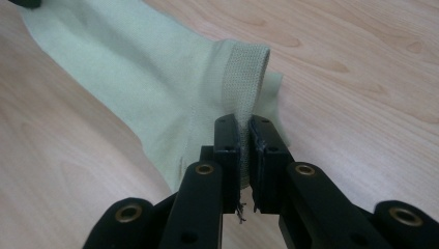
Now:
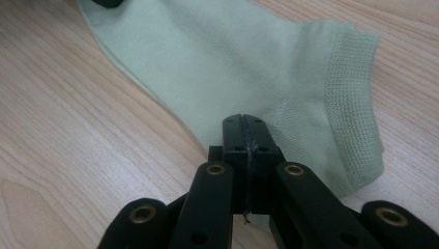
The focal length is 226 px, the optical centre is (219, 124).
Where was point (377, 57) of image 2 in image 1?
[293, 85]
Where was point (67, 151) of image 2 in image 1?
[104, 143]
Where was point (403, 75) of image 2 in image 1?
[306, 95]
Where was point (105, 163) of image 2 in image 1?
[129, 150]
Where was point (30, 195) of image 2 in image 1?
[81, 170]
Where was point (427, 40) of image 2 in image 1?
[320, 76]
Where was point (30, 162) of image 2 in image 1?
[80, 150]
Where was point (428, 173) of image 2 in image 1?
[317, 150]
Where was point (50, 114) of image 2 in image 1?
[92, 120]
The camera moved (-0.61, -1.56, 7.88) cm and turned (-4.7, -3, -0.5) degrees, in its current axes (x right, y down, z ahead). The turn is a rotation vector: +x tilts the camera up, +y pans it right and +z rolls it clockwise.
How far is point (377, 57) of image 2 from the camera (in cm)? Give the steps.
Same point in image 1: (293, 85)
Lens distortion: small
With the camera's turn undone = (293, 85) rotated by (4.7, 3, 0.5) degrees = (308, 65)
Disparity in x = 308 - 377 = -69 px
Pixels from centre = 308 - 219 = 89 px
Depth = (focal length * move right - pixels from centre * move ahead) / disparity = (226 * (-0.61) - 89 * 7.88) / (-69) = (-137.86 - 701.32) / (-69) = -839.18 / (-69) = 12.2 cm
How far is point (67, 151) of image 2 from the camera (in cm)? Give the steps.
Same point in image 1: (104, 143)
Lens distortion: small
With the camera's turn undone = (104, 143) rotated by (4.7, 3, 0.5) degrees = (119, 123)
Disparity in x = 119 - 67 = 52 px
Pixels from centre = 119 - 219 = -100 px
Depth = (focal length * move right - pixels from centre * move ahead) / disparity = (226 * (-0.61) - (-100) * 7.88) / 52 = (-137.86 - (-788)) / 52 = 650.14 / 52 = 12.5 cm
